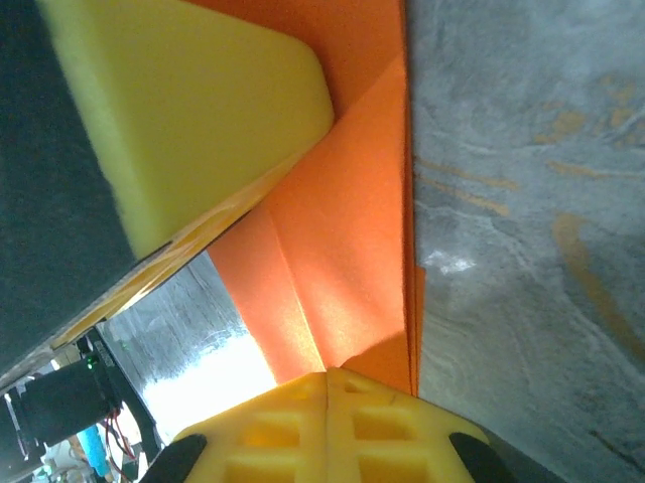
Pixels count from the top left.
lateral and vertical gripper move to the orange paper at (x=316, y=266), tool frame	0.3 centimetres to the left / 3.1 centimetres up
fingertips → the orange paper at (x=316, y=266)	3.2 centimetres
